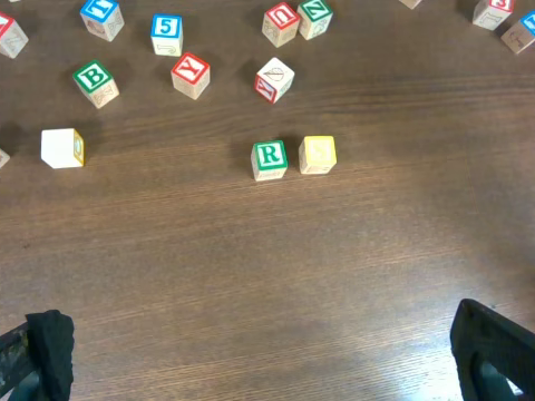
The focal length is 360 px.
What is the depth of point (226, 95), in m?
0.407
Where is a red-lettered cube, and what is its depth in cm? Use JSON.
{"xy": [192, 70], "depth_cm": 37.7}
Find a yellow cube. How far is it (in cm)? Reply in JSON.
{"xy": [319, 159], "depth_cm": 36.2}
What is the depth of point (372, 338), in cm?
35.1
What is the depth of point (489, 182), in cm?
40.8
